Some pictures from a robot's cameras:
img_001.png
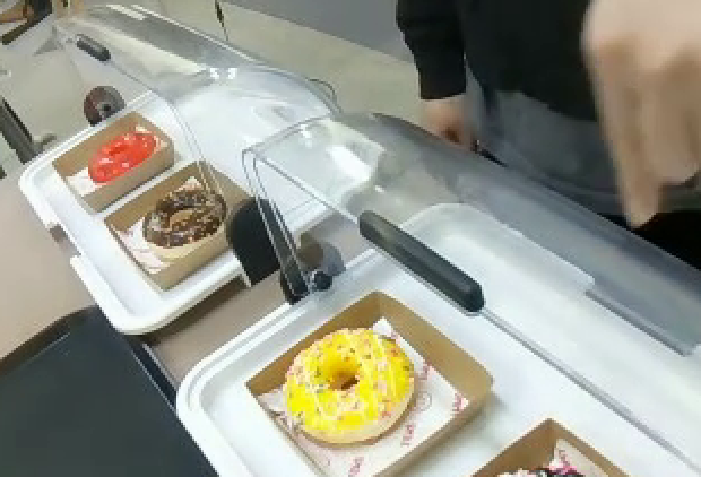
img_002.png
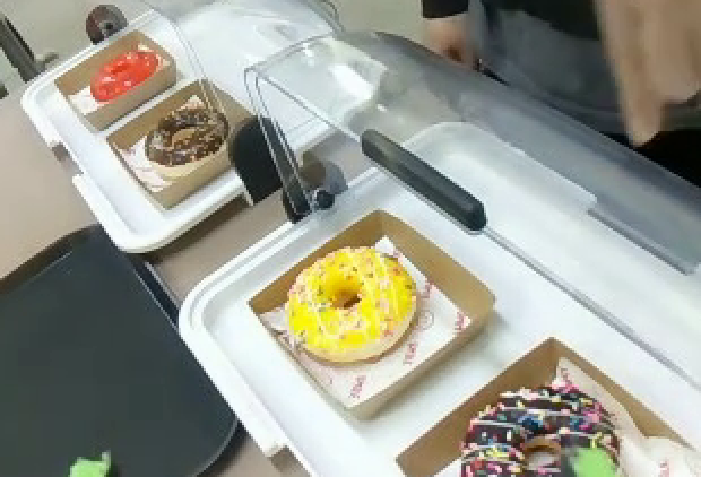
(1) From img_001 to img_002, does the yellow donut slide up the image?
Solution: Yes.
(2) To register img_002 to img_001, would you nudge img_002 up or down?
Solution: Down.
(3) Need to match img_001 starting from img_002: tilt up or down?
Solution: Up.
